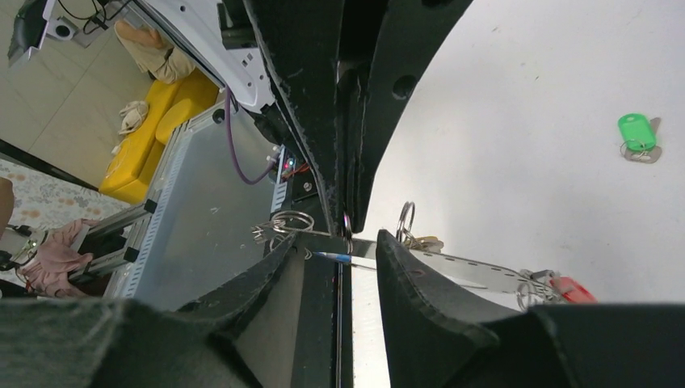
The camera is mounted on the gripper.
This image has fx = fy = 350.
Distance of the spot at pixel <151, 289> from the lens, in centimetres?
65.6cm
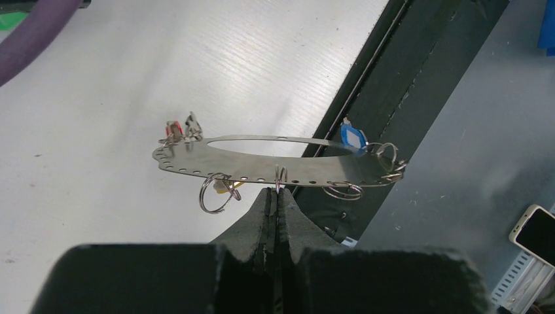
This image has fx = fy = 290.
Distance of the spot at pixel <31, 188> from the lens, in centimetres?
31.7cm
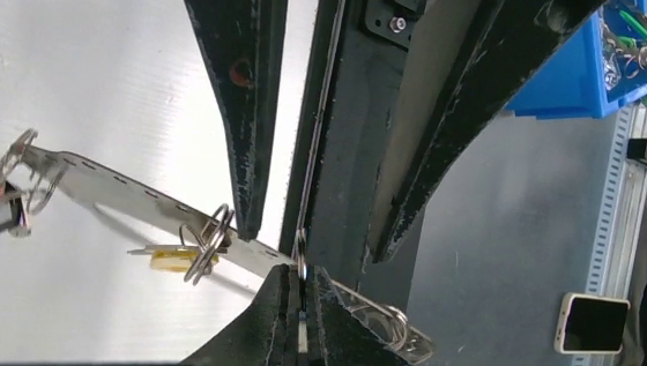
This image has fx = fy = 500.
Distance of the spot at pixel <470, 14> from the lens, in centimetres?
9.1cm
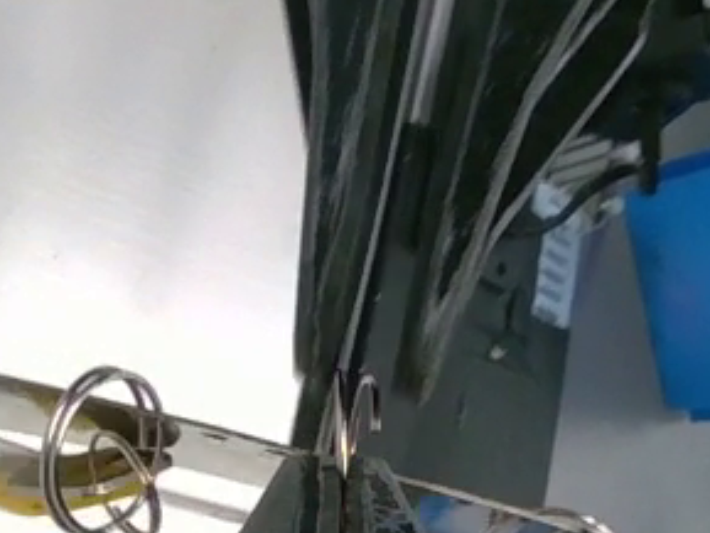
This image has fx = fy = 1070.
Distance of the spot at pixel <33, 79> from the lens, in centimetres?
40.6cm
